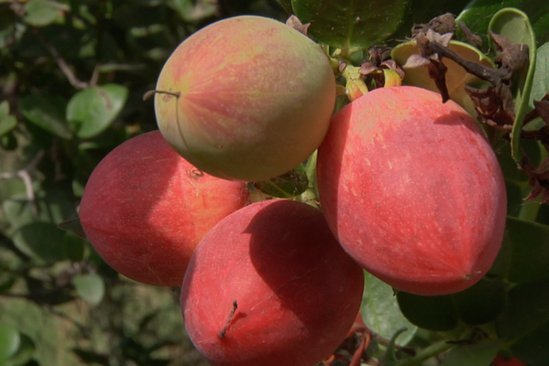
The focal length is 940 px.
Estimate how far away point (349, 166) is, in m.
0.176
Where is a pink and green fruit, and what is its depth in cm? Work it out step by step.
Location: (413, 190)
Edges: (360, 99), (468, 285)
Size in the image = √((468 - 360)² + (285 - 99)²) = 215 px
Real size ≈ 4.0 cm
Depth = focal length · real size / size in the image = 940 · 4.0 / 215 = 17.5 cm
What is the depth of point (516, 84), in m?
0.180
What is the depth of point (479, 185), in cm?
17.1
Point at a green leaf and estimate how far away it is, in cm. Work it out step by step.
Location: (525, 78)
Edges: (512, 8), (520, 160)
Size in the image = √((520 - 512)² + (160 - 8)²) = 152 px
Real size ≈ 2.9 cm
Depth = focal length · real size / size in the image = 940 · 2.9 / 152 = 17.9 cm
